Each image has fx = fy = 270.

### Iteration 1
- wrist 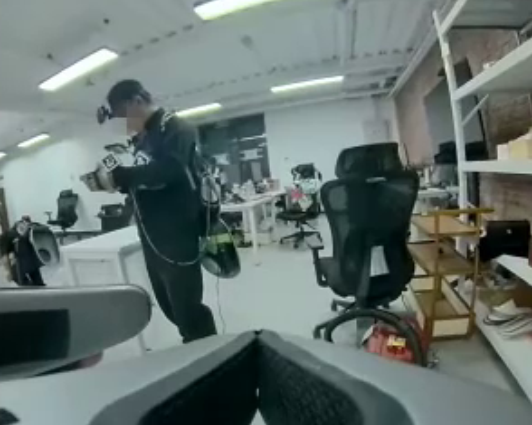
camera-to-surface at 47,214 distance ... 4.52 m.

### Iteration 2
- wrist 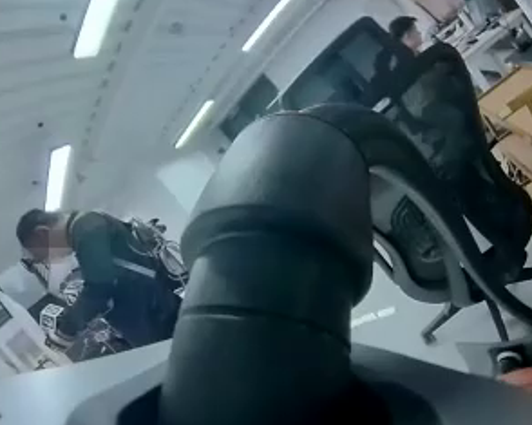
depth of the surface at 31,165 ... 2.44 m.
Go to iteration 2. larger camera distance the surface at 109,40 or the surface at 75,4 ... The surface at 109,40.
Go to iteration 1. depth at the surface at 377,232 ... 1.35 m.
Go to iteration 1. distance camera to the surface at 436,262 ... 1.33 m.
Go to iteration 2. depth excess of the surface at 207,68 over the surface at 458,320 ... 2.94 m.
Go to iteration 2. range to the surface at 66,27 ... 1.53 m.
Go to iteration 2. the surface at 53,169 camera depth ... 2.23 m.
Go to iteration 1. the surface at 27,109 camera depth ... 3.30 m.
